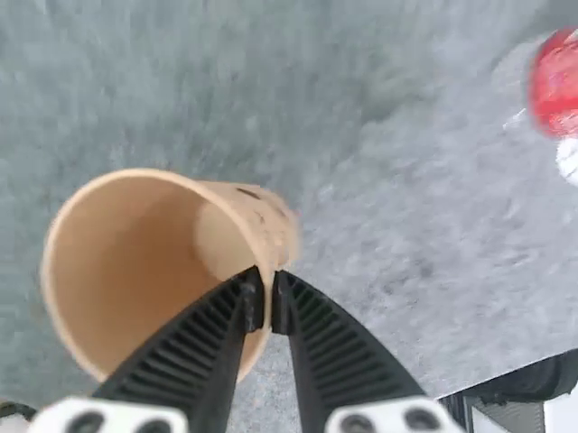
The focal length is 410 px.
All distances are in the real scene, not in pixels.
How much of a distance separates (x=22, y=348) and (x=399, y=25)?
273 millimetres

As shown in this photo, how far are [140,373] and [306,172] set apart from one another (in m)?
0.170

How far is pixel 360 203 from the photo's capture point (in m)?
0.255

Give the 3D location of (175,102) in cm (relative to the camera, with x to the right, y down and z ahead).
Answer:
(-6.4, -5.9, 21.1)

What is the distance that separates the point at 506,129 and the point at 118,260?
10.10 inches

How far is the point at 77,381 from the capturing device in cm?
21.7

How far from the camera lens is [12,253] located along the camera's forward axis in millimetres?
199

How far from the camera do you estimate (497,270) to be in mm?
296

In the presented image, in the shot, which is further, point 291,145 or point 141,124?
point 291,145

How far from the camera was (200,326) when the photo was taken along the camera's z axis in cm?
10.3

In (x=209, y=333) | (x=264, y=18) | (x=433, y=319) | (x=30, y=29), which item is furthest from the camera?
(x=433, y=319)

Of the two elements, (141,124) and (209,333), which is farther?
(141,124)

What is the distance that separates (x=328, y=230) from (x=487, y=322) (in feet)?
0.485

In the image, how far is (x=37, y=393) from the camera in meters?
0.212

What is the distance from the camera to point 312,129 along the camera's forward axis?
237mm

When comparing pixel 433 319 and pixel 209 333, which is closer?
pixel 209 333

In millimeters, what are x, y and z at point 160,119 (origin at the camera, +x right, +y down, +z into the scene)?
(-71, -50, 210)

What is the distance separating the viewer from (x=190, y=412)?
79 mm

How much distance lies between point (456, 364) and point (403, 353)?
0.048m

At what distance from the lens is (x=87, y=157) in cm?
20.2

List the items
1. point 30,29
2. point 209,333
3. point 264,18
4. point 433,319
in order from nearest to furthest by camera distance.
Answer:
point 209,333 < point 30,29 < point 264,18 < point 433,319

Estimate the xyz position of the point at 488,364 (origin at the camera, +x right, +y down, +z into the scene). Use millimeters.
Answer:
(142, 111, 307)

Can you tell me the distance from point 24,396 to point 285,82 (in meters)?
0.216
